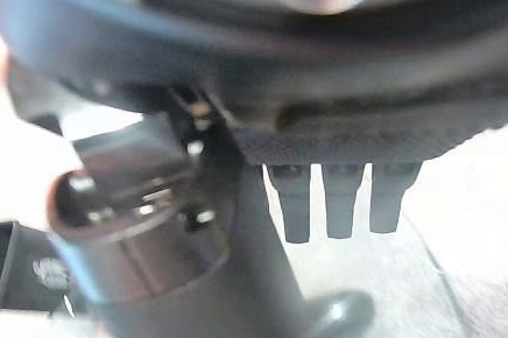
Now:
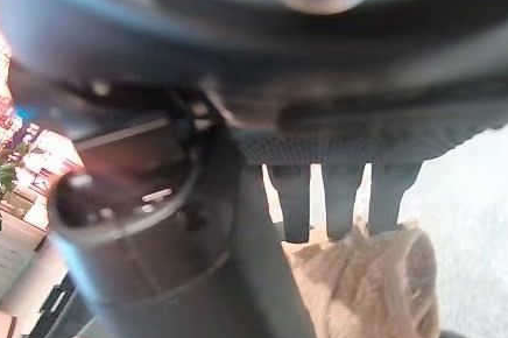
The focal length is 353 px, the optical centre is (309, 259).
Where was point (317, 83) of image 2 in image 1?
on the gripper
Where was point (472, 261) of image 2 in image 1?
hidden
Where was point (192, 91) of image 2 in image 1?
on the gripper
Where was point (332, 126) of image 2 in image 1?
on the gripper
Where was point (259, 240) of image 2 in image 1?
on the gripper
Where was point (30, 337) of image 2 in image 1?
out of view
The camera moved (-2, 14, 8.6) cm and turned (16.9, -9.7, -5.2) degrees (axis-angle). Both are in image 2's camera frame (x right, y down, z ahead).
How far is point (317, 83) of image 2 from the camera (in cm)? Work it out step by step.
Match in image 1: it moves with the camera, so can't triangulate
Estimated depth ≈ 5.1 cm
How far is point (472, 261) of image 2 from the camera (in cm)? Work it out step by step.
Match in image 1: hidden, so can't triangulate
Estimated depth ≈ 58.0 cm
